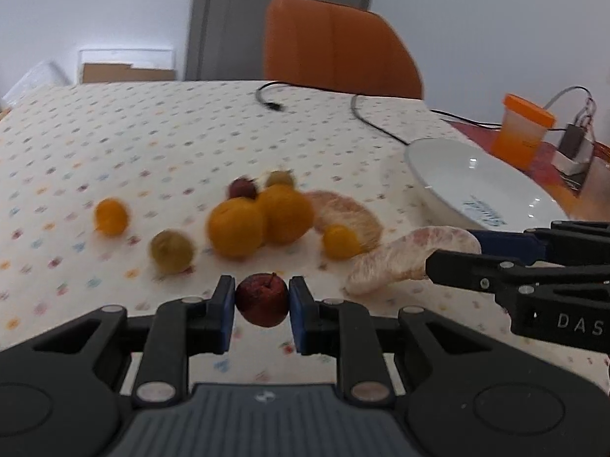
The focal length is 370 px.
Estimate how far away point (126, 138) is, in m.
0.359
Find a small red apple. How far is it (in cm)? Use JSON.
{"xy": [261, 299], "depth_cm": 13.7}
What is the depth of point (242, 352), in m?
0.181
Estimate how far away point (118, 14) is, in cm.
143.4
